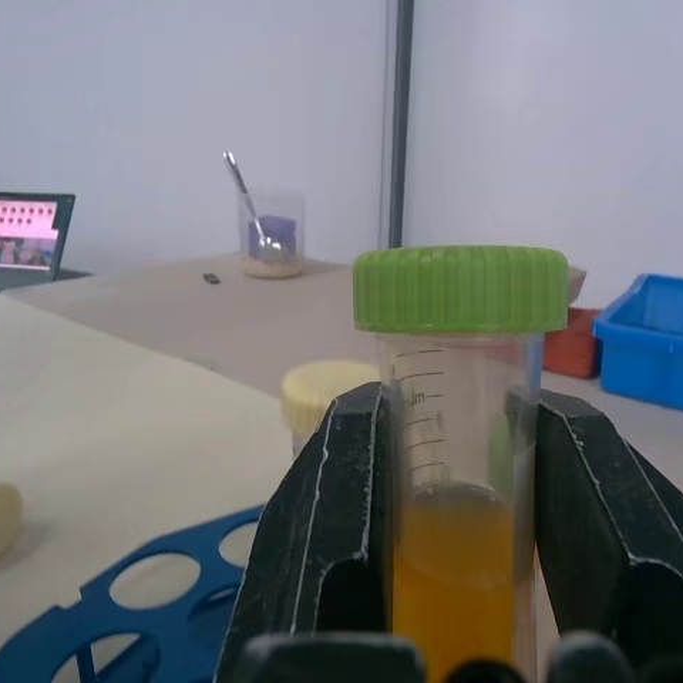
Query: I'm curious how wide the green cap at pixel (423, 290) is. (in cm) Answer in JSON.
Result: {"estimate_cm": 1.1}
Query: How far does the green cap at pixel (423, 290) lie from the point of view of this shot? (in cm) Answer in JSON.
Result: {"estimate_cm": 7.5}
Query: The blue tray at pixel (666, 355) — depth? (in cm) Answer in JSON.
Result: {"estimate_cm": 41.0}
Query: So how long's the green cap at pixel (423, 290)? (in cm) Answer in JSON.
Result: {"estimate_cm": 3.1}
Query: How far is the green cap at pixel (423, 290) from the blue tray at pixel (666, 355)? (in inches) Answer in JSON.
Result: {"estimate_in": 15.1}
